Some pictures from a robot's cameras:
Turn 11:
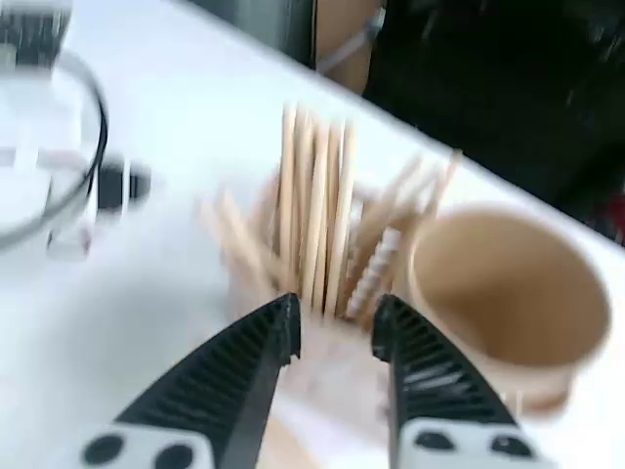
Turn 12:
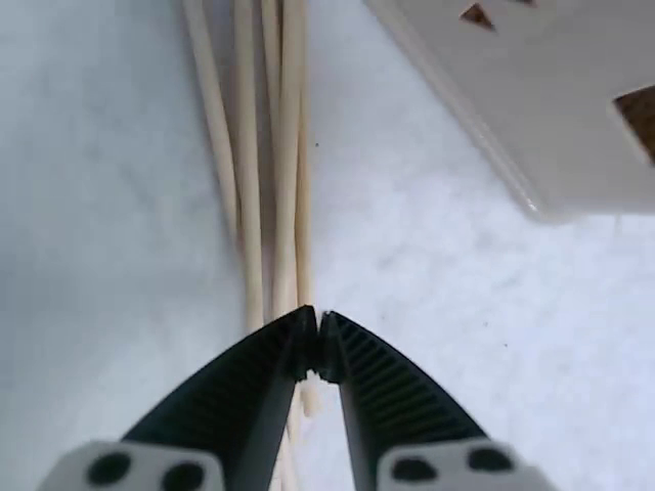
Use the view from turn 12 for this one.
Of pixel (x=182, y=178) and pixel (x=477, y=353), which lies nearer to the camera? pixel (x=182, y=178)
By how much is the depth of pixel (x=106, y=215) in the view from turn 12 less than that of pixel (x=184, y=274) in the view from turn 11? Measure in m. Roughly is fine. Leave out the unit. 0.20
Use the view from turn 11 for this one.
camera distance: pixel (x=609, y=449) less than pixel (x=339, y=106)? yes
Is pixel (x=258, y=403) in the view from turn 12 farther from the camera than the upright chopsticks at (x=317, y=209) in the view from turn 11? no
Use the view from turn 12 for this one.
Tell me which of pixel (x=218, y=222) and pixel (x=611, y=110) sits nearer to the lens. pixel (x=611, y=110)
